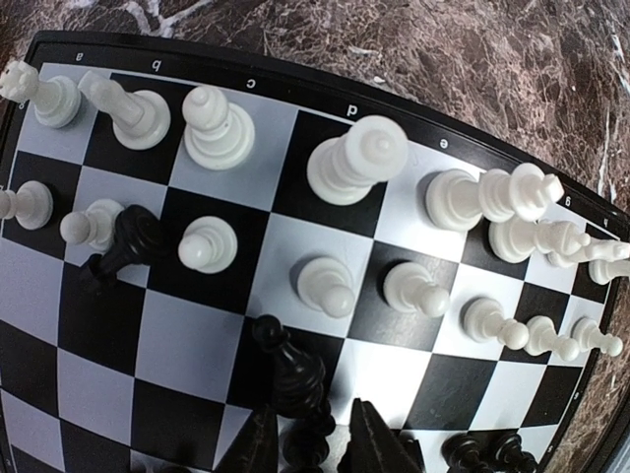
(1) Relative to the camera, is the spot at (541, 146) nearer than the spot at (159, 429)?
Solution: no
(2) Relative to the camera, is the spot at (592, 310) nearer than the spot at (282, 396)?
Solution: no
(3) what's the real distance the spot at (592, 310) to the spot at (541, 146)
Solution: roughly 7.9 cm
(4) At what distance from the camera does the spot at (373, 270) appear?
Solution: roughly 10.1 cm
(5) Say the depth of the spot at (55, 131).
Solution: roughly 8.7 cm
